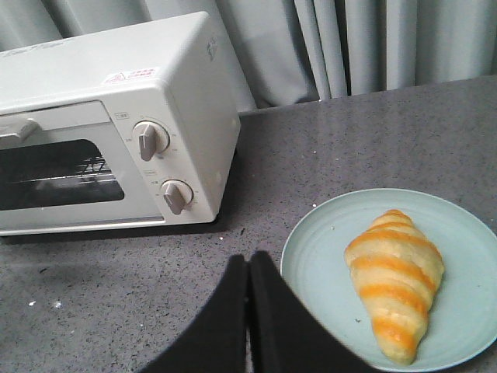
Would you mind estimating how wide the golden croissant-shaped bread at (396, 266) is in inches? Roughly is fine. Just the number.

3

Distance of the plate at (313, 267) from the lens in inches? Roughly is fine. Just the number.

15

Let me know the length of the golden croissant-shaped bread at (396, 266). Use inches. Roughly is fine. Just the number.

4

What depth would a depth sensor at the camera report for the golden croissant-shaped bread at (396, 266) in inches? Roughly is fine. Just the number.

13

